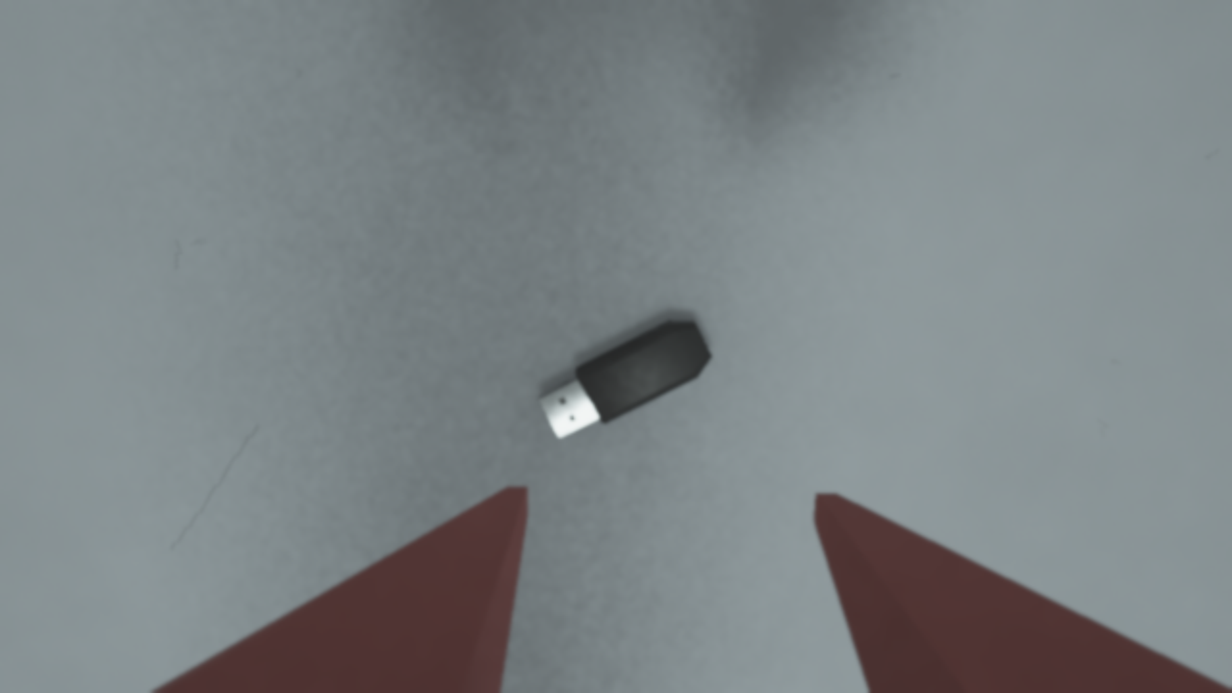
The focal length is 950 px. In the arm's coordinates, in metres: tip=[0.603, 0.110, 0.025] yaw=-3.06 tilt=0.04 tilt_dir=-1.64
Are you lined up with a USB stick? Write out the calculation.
USB stick: at (628, 376)
Where the gripper would land: (647, 350)
Gap right in the picture: about -0.005 m
Gap up in the picture: about -0.007 m
Picture right, in the arm's axes = (cos(yaw), sin(yaw)) = (cos(-3.06), sin(-3.06)) = (-0.997, -0.082)
Picture up, in the arm's axes = (-sin(yaw), cos(yaw)) = (0.082, -0.997)
Move = gap right * picture right + gap up * picture up = -0.005 * (-0.997, -0.082) + (-0.007) * (0.082, -0.997) = (0.004, 0.007) m
Target = tip + move = (0.603, 0.110) + (0.004, 0.007) = (0.607, 0.117) m
Length of the move = sqrt(0.004^2 + 0.007^2) = 0.008 m
Lined up (within 0.02 m)? 0.008 < 0.02, so yes
